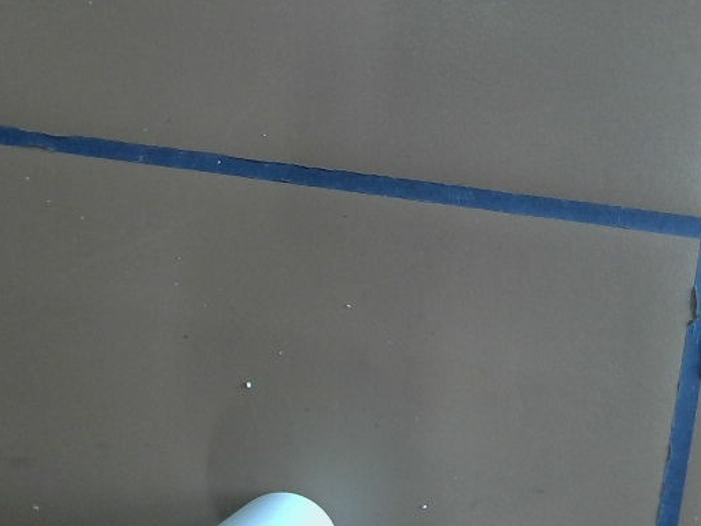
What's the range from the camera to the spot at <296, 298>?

The spot at <296, 298> sits 12.7 in from the camera.

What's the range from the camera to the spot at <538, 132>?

The spot at <538, 132> sits 12.0 in from the camera.

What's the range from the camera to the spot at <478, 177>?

The spot at <478, 177> sits 12.1 in from the camera.

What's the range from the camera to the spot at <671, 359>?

The spot at <671, 359> sits 11.7 in from the camera.

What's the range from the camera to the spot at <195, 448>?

The spot at <195, 448> sits 13.0 in from the camera.

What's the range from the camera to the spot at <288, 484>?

The spot at <288, 484> sits 12.8 in from the camera.

